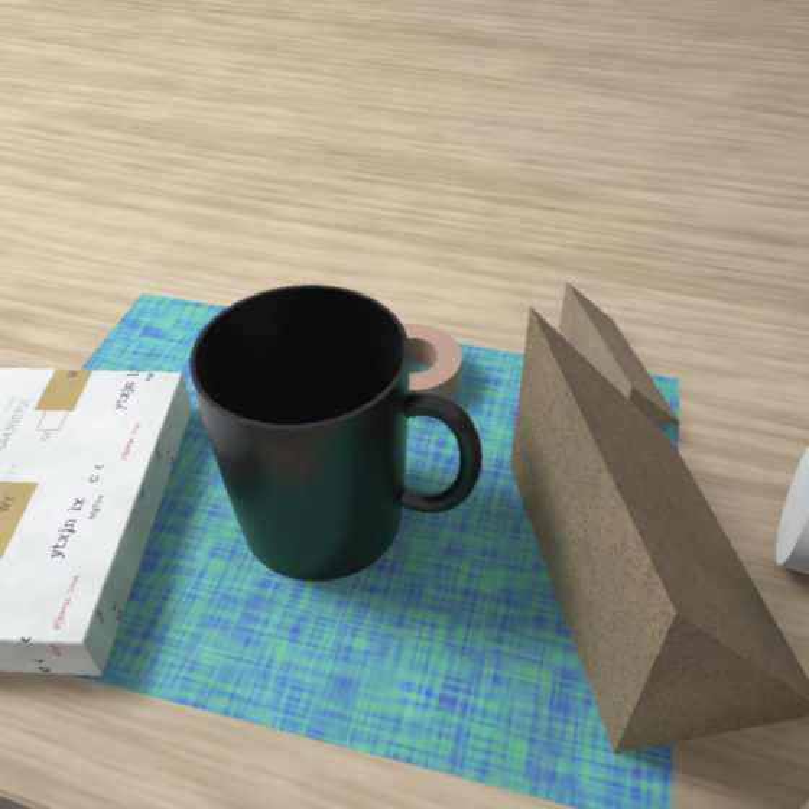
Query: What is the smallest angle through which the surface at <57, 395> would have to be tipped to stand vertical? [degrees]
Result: 90 deg
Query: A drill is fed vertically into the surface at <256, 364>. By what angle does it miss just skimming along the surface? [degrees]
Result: 2 deg
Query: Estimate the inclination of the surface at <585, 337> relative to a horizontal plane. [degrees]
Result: 90 deg
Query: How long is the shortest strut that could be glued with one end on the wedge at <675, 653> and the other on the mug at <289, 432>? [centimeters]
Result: 3 centimeters
